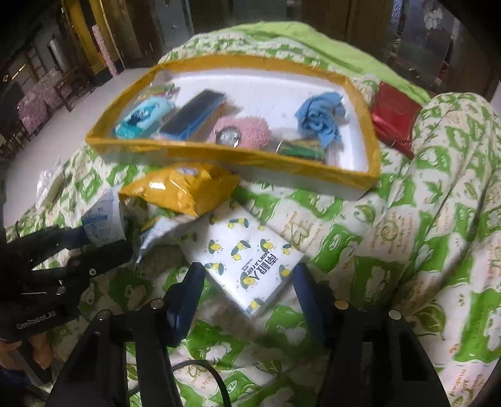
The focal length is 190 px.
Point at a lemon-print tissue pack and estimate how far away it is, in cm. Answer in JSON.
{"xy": [249, 260], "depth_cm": 11.7}
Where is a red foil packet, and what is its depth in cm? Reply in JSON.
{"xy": [394, 112], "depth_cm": 16.6}
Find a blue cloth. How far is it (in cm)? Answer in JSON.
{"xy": [315, 113], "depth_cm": 14.4}
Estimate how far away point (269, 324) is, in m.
0.111
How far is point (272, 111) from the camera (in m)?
0.198
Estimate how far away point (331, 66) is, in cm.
22.1
